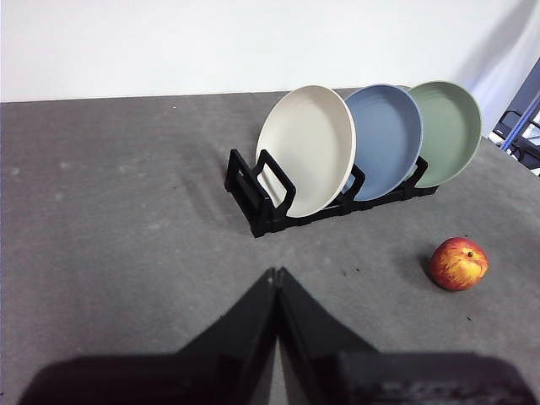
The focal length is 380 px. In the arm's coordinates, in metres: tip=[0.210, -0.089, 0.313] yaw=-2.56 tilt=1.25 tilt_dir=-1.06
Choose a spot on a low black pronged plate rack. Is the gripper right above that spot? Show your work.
Low black pronged plate rack: at (262, 203)
Spot straight below the gripper: below the image
Gap right in the image ≈ 0.028 m
Gap up in the image ≈ 0.325 m
Image right, in the arm's axes = (cos(yaw), sin(yaw)) = (cos(-2.56), sin(-2.56)) = (-0.836, -0.549)
Image up, in the arm's axes = (-sin(yaw), cos(yaw)) = (0.549, -0.836)
Move = gap right × image right + gap up × image up = 0.028 × (-0.836, -0.549) + 0.325 × (0.549, -0.836) = (0.155, -0.287) m
New position = tip + move = (0.210, -0.089) + (0.155, -0.287) = (0.365, -0.376) m
Distance to move = √(0.155² + (-0.287)²) = 0.326 m
Lined up (within 0.02 m)? 0.326 ≥ 0.02, so no
